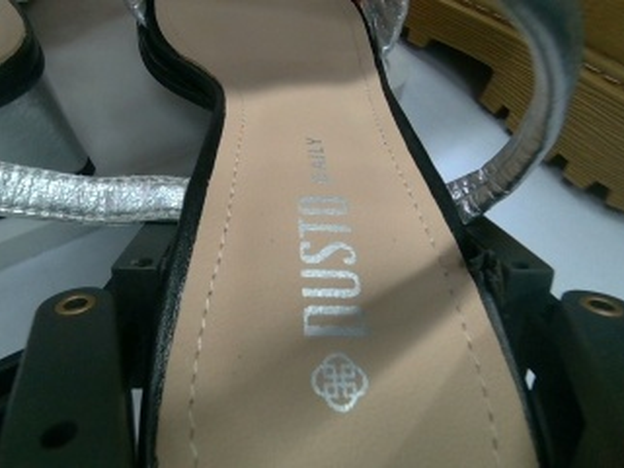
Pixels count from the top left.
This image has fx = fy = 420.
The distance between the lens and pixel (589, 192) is 19.6 cm.
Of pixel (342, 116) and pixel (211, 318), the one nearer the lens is pixel (211, 318).
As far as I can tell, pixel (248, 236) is 7.8 cm from the camera.
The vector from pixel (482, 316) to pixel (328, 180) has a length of 4.0 cm.
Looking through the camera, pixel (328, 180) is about 9.0 cm away.
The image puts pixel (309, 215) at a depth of 8.3 cm.
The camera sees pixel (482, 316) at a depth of 7.2 cm.
